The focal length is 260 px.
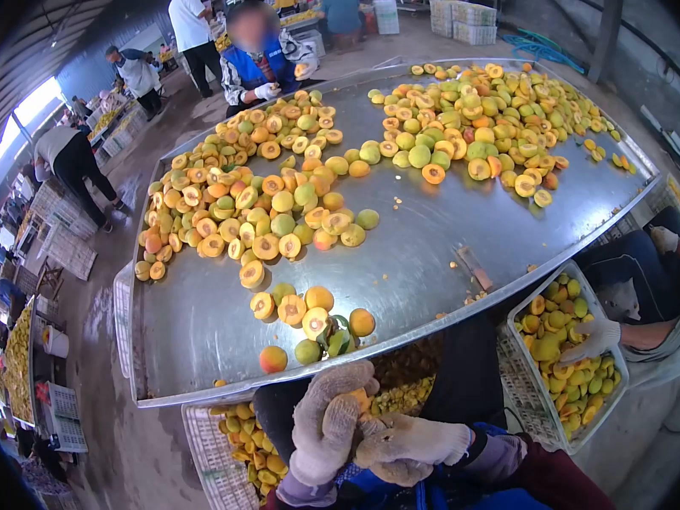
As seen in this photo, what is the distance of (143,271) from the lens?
27.04 inches

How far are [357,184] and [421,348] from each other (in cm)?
58.4

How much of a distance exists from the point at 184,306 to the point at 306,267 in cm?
38.9

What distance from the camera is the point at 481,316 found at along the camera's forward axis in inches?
18.85

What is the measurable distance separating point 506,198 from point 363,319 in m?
0.53

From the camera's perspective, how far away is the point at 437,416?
1.397 feet

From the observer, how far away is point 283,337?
0.56 meters

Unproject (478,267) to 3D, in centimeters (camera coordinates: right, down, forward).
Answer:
(30.8, 2.8, 52.4)

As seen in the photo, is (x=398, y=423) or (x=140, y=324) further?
(x=140, y=324)

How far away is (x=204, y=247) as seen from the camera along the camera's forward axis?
68.9cm

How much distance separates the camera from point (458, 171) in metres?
0.70

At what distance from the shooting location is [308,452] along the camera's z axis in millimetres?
208

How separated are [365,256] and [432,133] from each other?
441mm

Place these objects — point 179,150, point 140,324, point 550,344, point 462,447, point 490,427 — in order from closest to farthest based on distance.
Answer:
point 462,447 → point 490,427 → point 550,344 → point 140,324 → point 179,150

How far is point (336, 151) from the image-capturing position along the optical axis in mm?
836

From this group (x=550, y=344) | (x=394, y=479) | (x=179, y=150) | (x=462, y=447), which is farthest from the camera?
(x=179, y=150)

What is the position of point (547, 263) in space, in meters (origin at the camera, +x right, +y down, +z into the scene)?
(0.476, 0.022, 0.460)

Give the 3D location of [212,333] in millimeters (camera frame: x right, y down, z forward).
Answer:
(-330, 201, 595)

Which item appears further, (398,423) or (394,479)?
(398,423)

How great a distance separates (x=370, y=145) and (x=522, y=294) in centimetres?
61.9

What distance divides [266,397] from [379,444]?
310mm

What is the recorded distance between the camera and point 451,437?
0.21m

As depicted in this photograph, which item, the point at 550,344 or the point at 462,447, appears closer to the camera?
the point at 462,447
